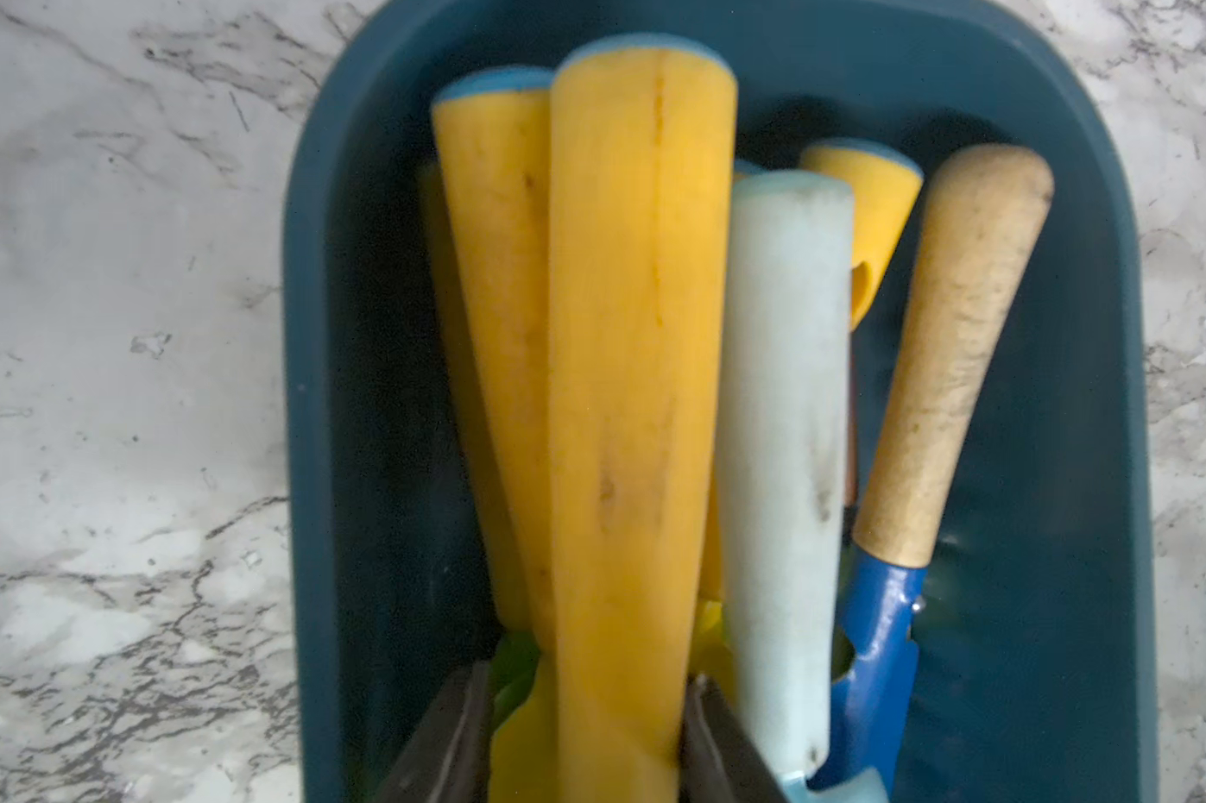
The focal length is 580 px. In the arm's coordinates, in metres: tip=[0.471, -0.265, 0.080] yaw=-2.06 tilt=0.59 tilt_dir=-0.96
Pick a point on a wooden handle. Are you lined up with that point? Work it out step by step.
Wooden handle: pixel (950, 356)
Going straight down, the gripper lands at: (576, 699)
Offset right in the picture ≈ 0.088 m
Offset up in the picture ≈ 0.055 m
Picture right, in the arm's axes = (cos(yaw), sin(yaw)) = (cos(-2.06), sin(-2.06)) = (-0.470, -0.883)
Picture up, in the arm's axes = (-sin(yaw), cos(yaw)) = (0.883, -0.470)
Move = offset right × picture right + offset up × picture up = 0.088 × (-0.470, -0.883) + 0.055 × (0.883, -0.470) = (0.007, -0.104) m
Target = tip + move = (0.471, -0.265) + (0.007, -0.104) = (0.478, -0.369) m
Length of the move = √(0.007² + (-0.104)²) = 0.104 m
Lined up (within 0.02 m)? 0.104 ≥ 0.02, so no
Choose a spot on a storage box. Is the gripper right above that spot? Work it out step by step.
Storage box: pixel (315, 383)
Going straight down, the gripper lands at: (576, 699)
Offset right in the picture ≈ -0.039 m
Offset up in the picture ≈ 0.048 m
Picture right, in the arm's axes = (cos(yaw), sin(yaw)) = (cos(-2.06), sin(-2.06)) = (-0.470, -0.883)
Picture up, in the arm's axes = (-sin(yaw), cos(yaw)) = (0.883, -0.470)
Move = offset right × picture right + offset up × picture up = -0.039 × (-0.470, -0.883) + 0.048 × (0.883, -0.470) = (0.061, 0.012) m
Target = tip + move = (0.471, -0.265) + (0.061, 0.012) = (0.532, -0.253) m
Length of the move = √(0.061² + 0.012²) = 0.062 m
Lined up (within 0.02 m)? 0.062 ≥ 0.02, so no
